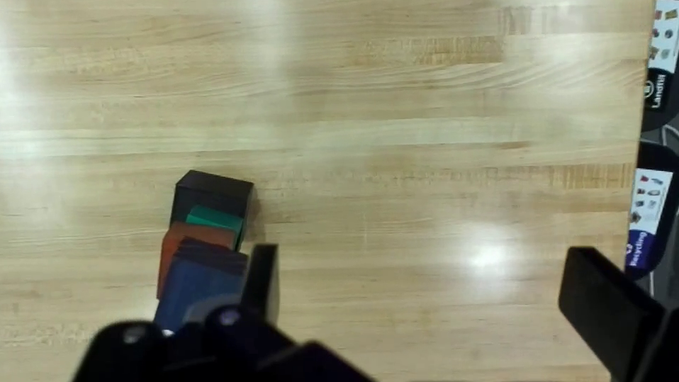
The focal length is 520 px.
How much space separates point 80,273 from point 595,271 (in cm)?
53.4

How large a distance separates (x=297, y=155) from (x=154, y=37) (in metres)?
0.177

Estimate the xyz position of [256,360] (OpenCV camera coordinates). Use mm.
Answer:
(-16, 32, 96)

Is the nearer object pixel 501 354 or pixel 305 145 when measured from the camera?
pixel 305 145

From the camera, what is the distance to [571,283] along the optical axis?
0.514ft

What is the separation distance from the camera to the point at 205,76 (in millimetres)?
509

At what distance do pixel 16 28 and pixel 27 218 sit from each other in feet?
0.613

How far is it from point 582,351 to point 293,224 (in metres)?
0.365

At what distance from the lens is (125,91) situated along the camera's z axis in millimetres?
507

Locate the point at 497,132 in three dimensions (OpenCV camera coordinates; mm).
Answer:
(162, -59, 539)

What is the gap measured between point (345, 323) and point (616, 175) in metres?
0.329

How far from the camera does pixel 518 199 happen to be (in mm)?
556

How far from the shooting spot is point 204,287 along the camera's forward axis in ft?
1.059

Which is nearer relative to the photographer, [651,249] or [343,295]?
[343,295]

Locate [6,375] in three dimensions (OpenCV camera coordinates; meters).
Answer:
(-0.371, 0.207, 0.565)

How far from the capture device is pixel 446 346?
23.18 inches

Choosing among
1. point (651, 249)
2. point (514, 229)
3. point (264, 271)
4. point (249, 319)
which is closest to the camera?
point (249, 319)

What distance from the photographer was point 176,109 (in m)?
0.514

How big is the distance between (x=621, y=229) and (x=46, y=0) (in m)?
0.624

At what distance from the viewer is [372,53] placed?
0.514 meters

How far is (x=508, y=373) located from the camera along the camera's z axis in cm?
60.1

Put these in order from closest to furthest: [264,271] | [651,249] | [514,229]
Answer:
[264,271] → [514,229] → [651,249]

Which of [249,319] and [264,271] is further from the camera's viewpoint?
[264,271]
